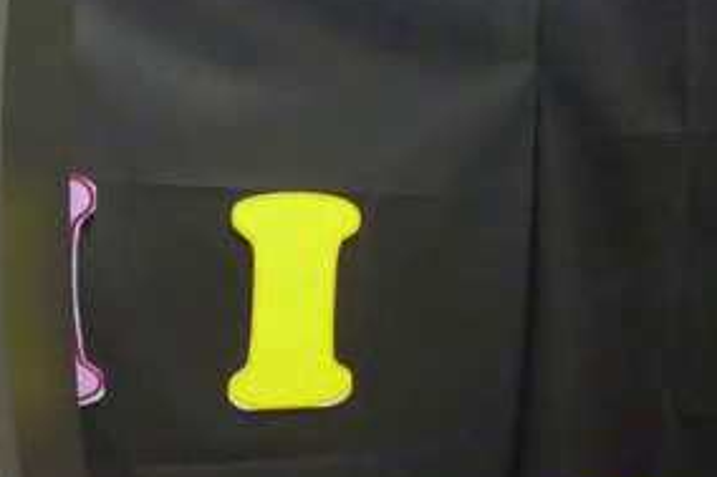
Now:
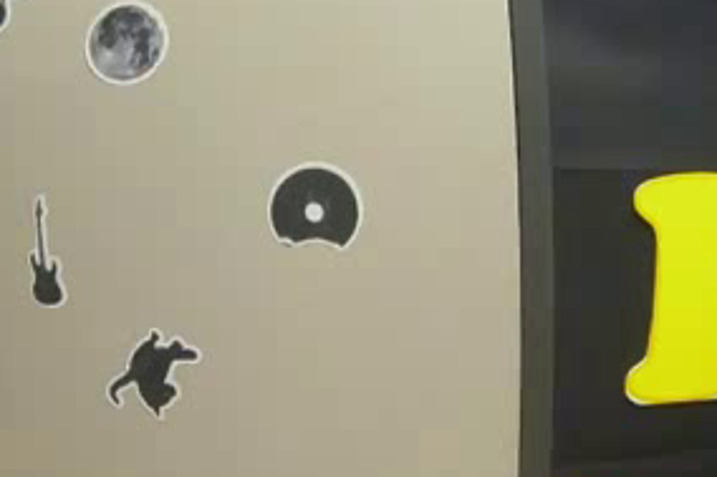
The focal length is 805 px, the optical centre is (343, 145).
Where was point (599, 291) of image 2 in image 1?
[194, 301]
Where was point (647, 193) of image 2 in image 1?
[245, 210]
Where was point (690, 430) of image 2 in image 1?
[280, 436]
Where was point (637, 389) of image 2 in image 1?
[240, 395]
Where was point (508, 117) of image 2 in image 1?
out of view
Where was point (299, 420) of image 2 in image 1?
out of view
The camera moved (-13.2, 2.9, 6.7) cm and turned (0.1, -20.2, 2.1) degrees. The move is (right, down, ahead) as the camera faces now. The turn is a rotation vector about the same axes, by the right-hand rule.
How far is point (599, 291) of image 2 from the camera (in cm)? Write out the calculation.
Match in image 1: (194, 301)
Lens distortion: too large to triangulate
Depth ~ 91.4 cm
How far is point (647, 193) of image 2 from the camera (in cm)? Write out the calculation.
Match in image 1: (245, 210)
Lens distortion: too large to triangulate
Depth ~ 92.2 cm
